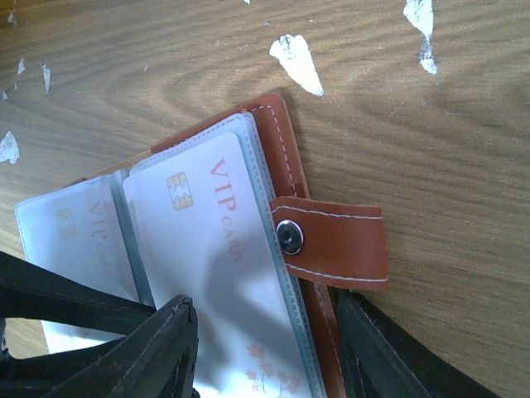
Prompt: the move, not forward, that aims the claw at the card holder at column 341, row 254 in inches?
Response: Right 0.7 inches / up 0.9 inches.

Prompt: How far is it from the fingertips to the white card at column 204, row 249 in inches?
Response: Roughly 1.1 inches.

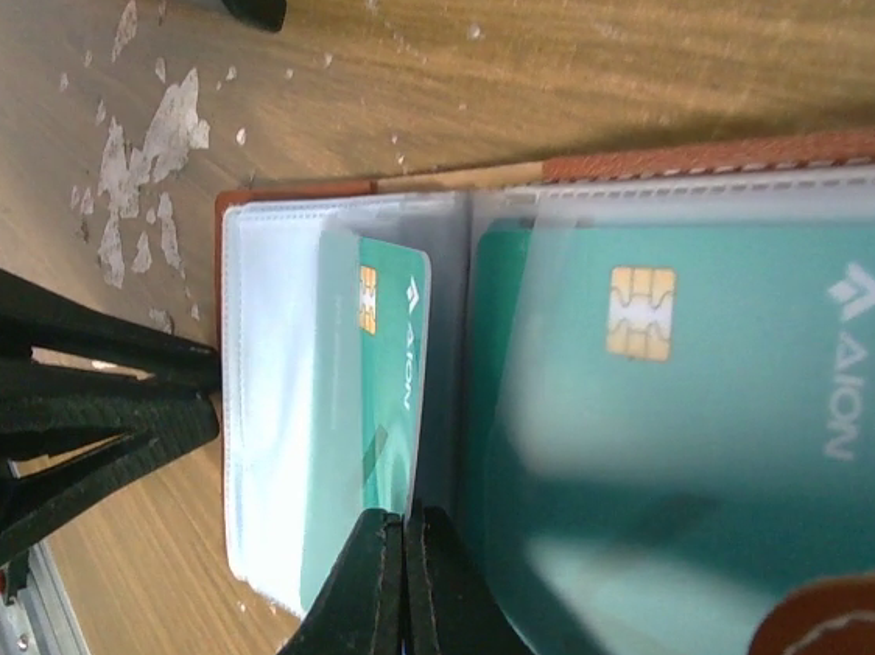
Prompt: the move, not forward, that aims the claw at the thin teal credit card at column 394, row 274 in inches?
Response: Left 0.1 inches / up 1.5 inches.

